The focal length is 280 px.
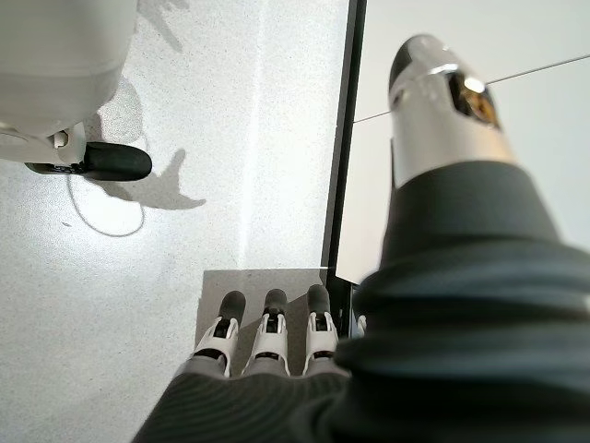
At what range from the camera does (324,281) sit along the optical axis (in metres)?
0.815

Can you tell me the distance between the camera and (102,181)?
55.2 cm

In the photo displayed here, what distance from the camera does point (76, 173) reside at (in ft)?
1.713

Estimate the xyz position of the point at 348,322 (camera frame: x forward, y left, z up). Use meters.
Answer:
(0.718, -0.139, -0.244)

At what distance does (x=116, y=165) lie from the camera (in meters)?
0.529

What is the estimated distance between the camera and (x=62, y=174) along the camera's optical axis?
20.53 inches

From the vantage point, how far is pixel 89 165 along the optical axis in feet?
1.652

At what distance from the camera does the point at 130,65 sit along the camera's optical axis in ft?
1.823

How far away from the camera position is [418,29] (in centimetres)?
58.5

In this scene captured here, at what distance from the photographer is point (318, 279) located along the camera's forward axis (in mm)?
812
